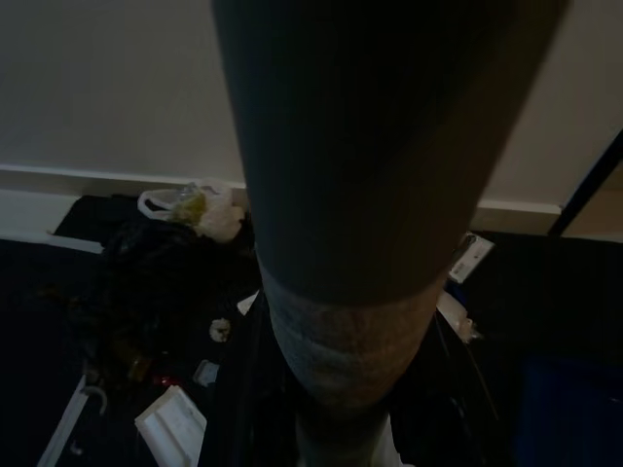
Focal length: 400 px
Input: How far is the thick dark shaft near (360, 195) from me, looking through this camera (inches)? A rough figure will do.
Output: 2 in
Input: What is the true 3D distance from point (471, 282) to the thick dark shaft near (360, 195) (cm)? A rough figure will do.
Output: 80 cm
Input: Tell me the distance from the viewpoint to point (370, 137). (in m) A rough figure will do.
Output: 0.04 m
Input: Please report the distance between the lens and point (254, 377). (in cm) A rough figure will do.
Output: 6 cm
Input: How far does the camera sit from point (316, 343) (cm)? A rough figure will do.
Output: 6 cm
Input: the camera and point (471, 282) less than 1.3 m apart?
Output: Yep
